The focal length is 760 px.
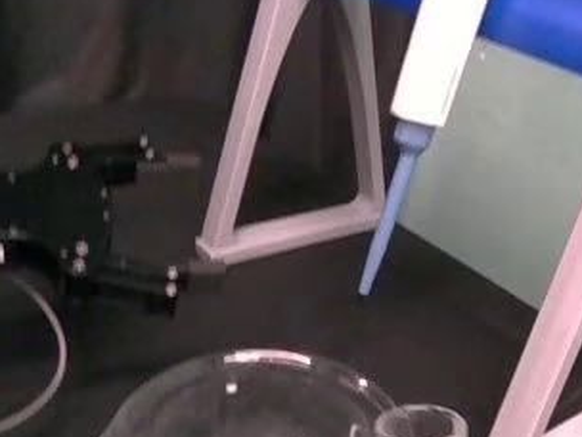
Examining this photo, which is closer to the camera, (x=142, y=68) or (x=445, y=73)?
(x=445, y=73)

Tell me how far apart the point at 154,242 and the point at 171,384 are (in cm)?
34.9

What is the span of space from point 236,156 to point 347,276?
0.396ft

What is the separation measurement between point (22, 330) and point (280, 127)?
1.813ft

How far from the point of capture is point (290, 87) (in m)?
0.954

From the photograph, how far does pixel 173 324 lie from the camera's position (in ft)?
1.618

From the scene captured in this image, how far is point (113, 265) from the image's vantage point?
37.0cm

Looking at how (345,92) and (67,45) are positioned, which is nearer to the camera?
(67,45)

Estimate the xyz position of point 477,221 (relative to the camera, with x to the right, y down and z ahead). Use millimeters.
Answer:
(244, 4, 967)

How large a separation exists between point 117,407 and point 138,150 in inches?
5.56

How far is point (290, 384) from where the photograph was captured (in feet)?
0.856

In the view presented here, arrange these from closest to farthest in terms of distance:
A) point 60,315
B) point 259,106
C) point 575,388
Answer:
point 575,388 → point 60,315 → point 259,106

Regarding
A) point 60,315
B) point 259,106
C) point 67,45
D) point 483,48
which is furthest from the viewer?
point 483,48

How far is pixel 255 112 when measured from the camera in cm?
52.8

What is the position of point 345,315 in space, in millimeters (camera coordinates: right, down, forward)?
(38, 67, 519)

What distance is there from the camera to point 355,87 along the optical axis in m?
0.574

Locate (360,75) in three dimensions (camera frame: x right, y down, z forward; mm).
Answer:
(53, -105, 562)

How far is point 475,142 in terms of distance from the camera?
933 mm

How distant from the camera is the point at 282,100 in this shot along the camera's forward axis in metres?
0.959

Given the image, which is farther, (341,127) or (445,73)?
(341,127)

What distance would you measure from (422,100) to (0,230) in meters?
0.207

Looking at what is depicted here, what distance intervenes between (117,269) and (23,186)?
0.210ft

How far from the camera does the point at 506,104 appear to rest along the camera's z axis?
34.78 inches
